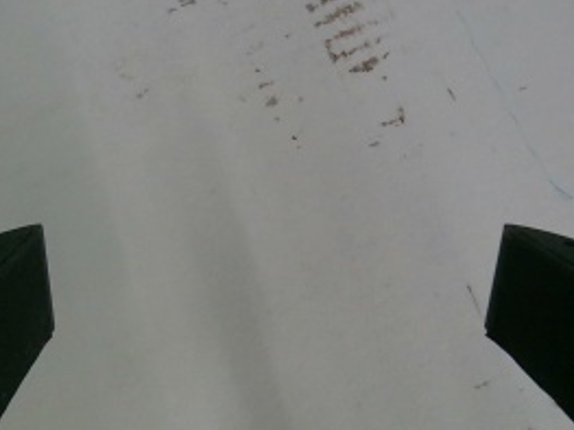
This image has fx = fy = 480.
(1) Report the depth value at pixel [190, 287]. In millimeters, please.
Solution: I'd estimate 225 millimeters.
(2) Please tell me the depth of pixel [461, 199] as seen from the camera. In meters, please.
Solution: 0.251 meters.
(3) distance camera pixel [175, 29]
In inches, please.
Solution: The depth is 9.8 inches.
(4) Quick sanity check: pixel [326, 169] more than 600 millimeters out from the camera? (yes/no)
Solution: no
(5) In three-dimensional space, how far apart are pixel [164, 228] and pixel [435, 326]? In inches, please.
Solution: Looks like 5.5 inches.
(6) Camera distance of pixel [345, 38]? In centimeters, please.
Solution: Maybe 26.1 centimeters.
